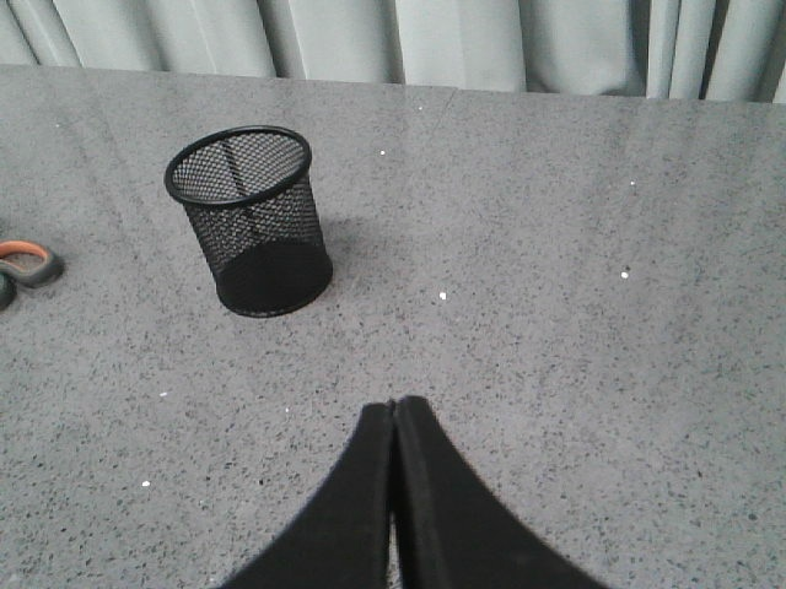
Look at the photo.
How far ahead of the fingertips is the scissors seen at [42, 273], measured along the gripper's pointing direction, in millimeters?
326 millimeters

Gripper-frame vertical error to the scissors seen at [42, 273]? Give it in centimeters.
8 centimeters down

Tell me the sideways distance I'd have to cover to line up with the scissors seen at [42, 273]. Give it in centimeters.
26 centimeters to the left

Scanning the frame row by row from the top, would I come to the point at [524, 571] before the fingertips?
no

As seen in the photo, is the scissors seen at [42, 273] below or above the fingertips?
above

